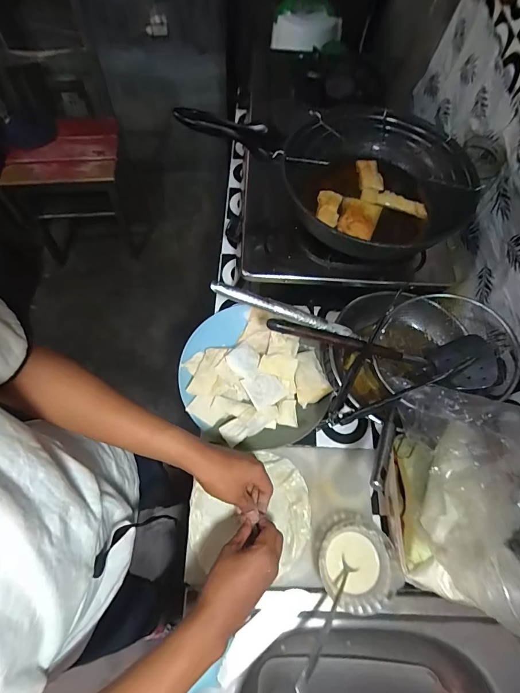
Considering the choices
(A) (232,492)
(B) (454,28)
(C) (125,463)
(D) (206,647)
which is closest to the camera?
(D) (206,647)

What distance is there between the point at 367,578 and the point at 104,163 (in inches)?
62.69

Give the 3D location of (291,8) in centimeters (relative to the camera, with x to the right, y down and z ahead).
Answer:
(12.0, -127.5, 130.9)

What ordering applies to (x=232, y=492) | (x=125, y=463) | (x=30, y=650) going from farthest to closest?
1. (x=125, y=463)
2. (x=232, y=492)
3. (x=30, y=650)

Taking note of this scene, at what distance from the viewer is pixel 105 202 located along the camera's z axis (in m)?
1.580

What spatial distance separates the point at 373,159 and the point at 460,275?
11.82 inches

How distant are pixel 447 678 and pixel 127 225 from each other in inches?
72.83

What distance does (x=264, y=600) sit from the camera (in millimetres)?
495

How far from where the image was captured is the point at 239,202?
0.831m

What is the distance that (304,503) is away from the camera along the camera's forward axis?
0.548 meters

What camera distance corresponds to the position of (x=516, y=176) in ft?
1.890

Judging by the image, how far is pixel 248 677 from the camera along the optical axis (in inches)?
20.93

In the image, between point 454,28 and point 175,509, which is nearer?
point 454,28

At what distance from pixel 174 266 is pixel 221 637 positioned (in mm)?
1640

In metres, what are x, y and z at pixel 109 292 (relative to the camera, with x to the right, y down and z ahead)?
(-0.728, -0.263, 1.684)

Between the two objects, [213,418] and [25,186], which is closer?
[213,418]

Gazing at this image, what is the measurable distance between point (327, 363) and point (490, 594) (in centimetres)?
37.3

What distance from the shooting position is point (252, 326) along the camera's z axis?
2.140 feet

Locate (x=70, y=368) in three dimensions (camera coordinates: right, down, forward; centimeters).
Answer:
(-20.9, 2.4, 38.4)

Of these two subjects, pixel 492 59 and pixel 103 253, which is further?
pixel 103 253

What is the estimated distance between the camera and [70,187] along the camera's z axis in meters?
1.468

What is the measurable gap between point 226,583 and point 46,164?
1.527 metres

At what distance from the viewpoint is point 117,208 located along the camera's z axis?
1.672 m
